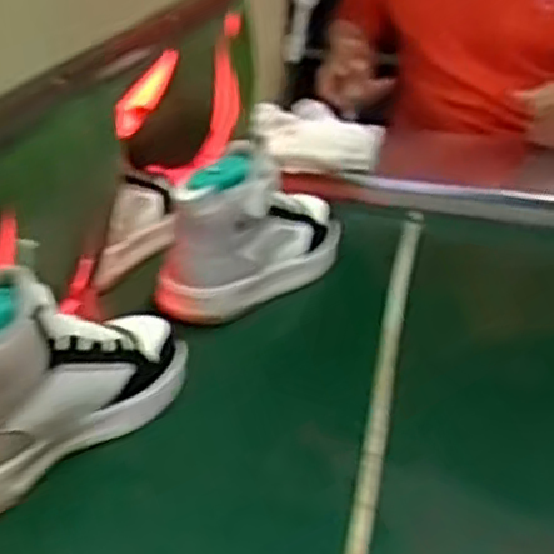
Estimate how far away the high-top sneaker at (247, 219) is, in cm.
89.1
